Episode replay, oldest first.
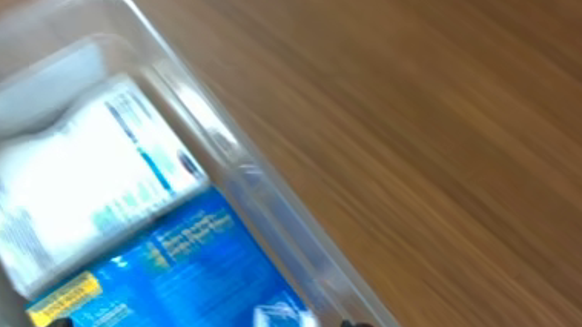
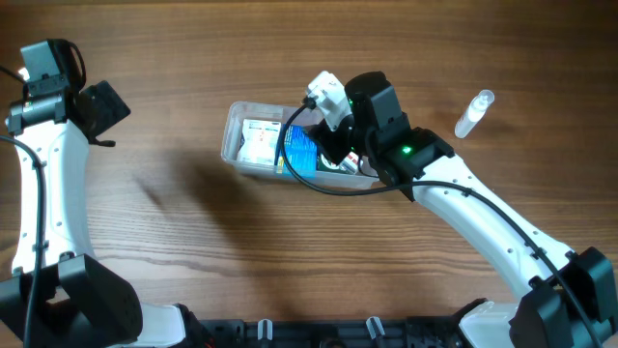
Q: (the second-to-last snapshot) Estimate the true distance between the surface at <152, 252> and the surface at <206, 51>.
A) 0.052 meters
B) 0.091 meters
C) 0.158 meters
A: C
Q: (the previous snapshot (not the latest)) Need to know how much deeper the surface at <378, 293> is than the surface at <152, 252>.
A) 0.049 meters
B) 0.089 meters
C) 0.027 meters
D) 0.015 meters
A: A
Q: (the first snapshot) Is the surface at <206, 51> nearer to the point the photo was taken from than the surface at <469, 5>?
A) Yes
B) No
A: A
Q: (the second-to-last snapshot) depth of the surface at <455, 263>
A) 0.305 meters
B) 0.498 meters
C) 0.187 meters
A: A
